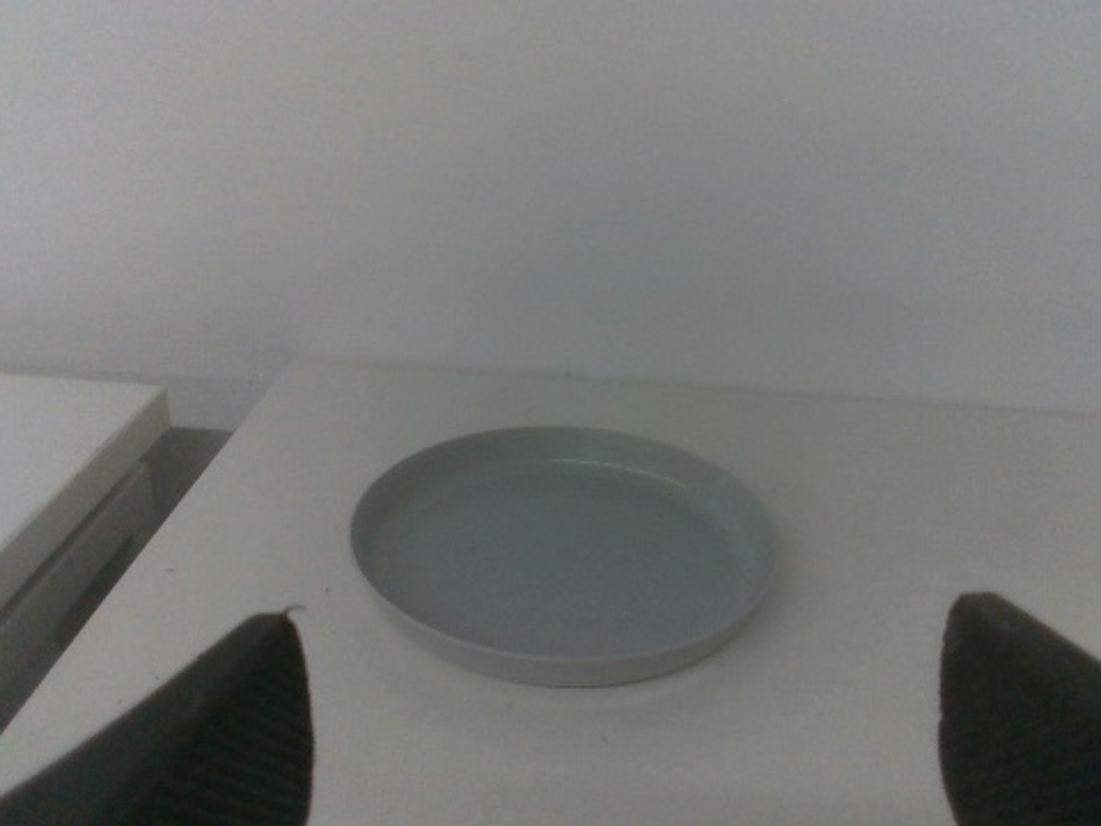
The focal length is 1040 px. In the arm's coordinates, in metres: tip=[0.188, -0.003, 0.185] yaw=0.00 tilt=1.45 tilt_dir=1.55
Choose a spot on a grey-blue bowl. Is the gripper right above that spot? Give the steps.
Grey-blue bowl: at (560, 551)
Where the gripper would land: below the picture
Error right in the picture ≈ 0.001 m
Error up in the picture ≈ 0.289 m
Picture right, in the arm's axes = (cos(yaw), sin(yaw)) = (cos(0.00), sin(0.00)) = (1.000, 0.000)
Picture up, in the arm's axes = (-sin(yaw), cos(yaw)) = (0.000, 1.000)
Move = error right × picture right + error up × picture up = 0.001 × (1.000, 0.000) + 0.289 × (0.000, 1.000) = (0.001, 0.289) m
Target = tip + move = (0.188, -0.003) + (0.001, 0.289) = (0.189, 0.286) m
Length of the move = √(0.001² + 0.289²) = 0.289 m
Lined up (within 0.02 m)? 0.289 ≥ 0.02, so no
